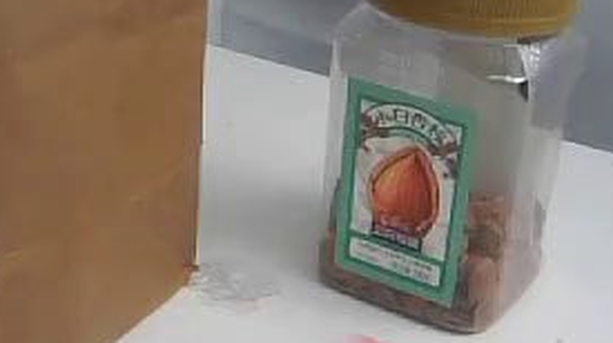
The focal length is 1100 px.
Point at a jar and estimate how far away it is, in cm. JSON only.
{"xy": [460, 54], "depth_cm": 44.7}
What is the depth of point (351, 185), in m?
0.493
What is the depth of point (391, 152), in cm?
47.5
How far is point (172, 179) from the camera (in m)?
0.490
